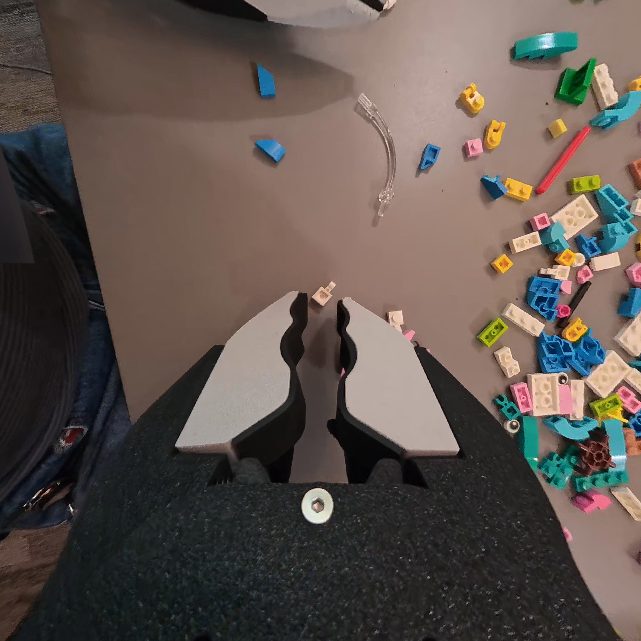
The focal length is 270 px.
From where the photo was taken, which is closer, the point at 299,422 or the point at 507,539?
the point at 507,539

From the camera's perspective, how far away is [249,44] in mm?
150

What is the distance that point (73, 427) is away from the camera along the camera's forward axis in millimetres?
222

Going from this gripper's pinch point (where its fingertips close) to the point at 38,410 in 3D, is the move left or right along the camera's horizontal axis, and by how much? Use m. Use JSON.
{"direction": "left", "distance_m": 0.200}

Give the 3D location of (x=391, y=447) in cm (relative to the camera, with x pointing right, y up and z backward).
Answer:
(1.7, -3.0, -6.4)

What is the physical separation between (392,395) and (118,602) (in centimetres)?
6.5

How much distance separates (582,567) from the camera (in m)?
0.16

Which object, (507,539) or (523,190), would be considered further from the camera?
(523,190)

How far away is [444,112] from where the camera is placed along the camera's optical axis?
0.515 ft

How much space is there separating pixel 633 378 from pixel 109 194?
320 millimetres

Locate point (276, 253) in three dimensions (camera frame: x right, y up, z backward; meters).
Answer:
(-0.025, 0.038, -0.153)

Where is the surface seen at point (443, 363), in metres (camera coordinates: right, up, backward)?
(0.073, -0.026, -0.159)

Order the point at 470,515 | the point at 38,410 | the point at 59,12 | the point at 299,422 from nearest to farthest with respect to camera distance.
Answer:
1. the point at 470,515
2. the point at 299,422
3. the point at 59,12
4. the point at 38,410

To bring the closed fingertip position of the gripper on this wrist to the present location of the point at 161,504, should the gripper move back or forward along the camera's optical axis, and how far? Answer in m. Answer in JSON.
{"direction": "back", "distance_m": 0.091}

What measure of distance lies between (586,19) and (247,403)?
11.15 inches

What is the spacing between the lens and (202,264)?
0.15 meters

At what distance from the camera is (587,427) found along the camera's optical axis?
155 mm

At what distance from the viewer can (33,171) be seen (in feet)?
0.82

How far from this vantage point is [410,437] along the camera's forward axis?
65mm

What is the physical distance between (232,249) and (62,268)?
0.17 meters

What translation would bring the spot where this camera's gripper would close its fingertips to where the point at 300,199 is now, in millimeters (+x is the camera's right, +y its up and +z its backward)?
(-12, 59, -10)

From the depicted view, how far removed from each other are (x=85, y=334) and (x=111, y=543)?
0.24m

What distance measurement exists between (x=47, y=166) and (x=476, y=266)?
1.236 ft

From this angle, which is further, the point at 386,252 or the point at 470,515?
the point at 386,252

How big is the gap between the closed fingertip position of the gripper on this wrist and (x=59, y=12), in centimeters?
20.9

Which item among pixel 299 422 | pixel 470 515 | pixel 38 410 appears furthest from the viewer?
pixel 38 410

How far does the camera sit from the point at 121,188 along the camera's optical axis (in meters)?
0.15
